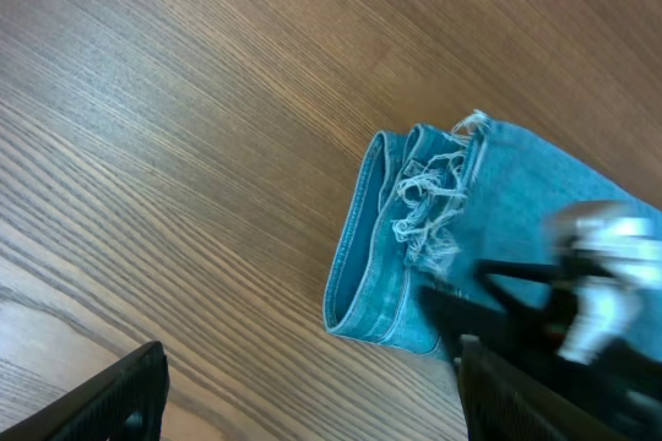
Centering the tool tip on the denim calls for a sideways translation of 105 millimeters right.
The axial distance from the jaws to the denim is 201 millimeters.
